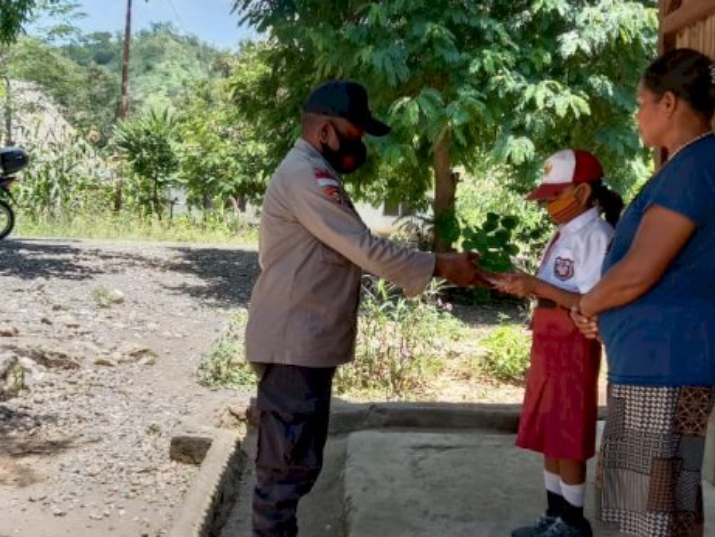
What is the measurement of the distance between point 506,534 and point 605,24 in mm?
7402

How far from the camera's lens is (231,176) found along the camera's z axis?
2250 centimetres

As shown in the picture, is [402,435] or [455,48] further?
[455,48]

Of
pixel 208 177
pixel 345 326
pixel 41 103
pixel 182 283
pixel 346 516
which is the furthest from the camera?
pixel 41 103

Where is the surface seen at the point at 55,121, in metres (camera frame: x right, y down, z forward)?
(-10.67, -5.17, 33.90)

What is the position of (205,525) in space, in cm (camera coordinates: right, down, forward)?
(-62, 105, 391)

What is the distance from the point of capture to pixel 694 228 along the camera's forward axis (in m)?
2.10

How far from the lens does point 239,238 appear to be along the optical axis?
20.2 meters

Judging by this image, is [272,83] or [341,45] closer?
[341,45]

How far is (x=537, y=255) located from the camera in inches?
414

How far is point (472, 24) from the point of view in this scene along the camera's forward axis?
955 centimetres

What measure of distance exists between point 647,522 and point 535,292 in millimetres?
765

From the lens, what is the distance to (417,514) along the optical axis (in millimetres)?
3679

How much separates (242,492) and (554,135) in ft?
23.0

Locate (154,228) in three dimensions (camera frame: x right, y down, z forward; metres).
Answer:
(-4.04, -0.79, 19.06)

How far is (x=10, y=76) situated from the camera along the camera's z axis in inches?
1305

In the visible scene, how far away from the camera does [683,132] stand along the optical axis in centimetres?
222

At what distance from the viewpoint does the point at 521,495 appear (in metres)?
3.86

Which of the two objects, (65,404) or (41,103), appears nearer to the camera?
(65,404)

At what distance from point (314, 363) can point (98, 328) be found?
5724 mm

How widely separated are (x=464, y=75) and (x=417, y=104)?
0.67 metres

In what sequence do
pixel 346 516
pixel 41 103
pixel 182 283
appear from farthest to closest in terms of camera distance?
1. pixel 41 103
2. pixel 182 283
3. pixel 346 516

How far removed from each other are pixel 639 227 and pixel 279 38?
9.38m
